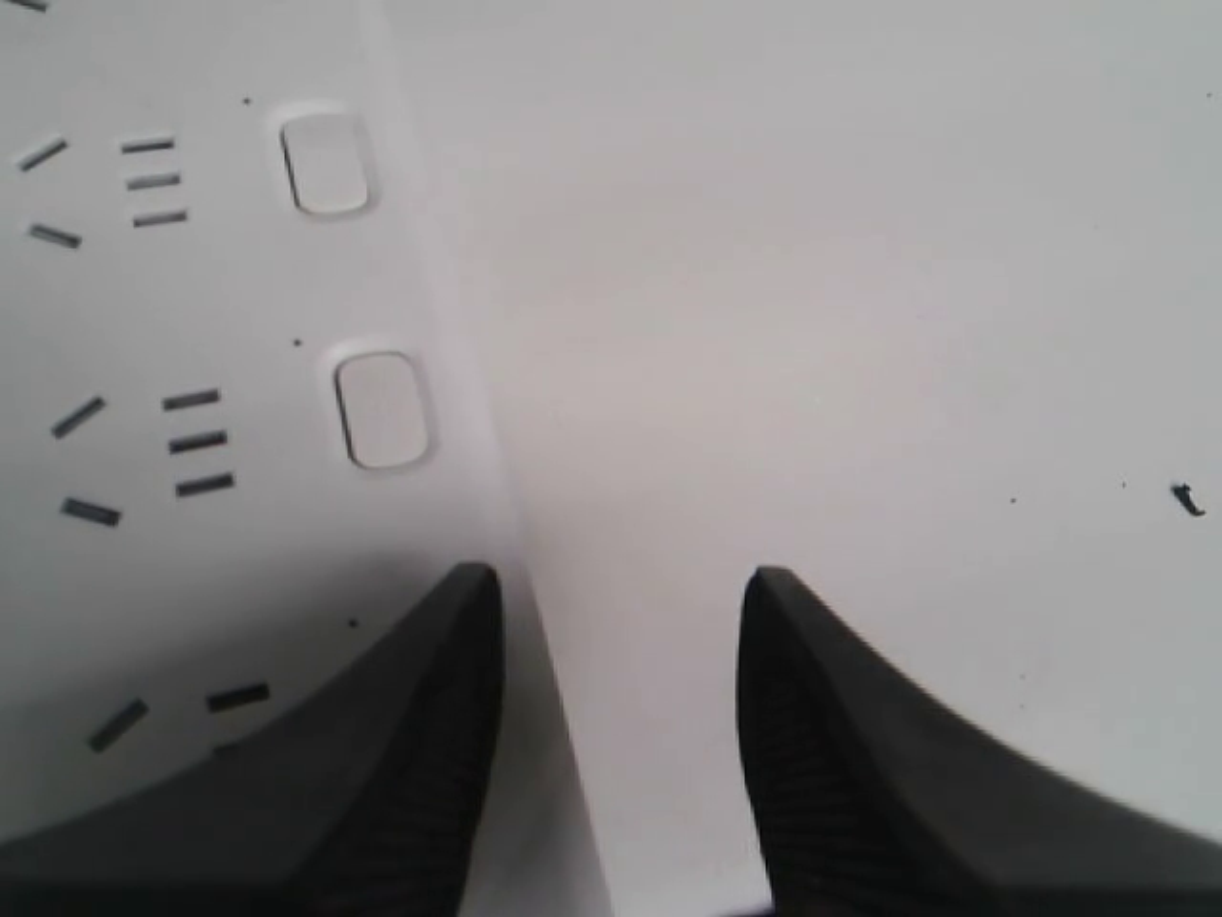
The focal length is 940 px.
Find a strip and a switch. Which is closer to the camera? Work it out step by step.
Strip: pixel (121, 725), depth ≈ 12.2 cm
Switch: pixel (379, 390), depth ≈ 14.2 cm
Comparison: 12.2 < 14.2
Closer: strip
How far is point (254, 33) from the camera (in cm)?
15.7
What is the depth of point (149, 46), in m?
0.152
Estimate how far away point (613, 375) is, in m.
0.182
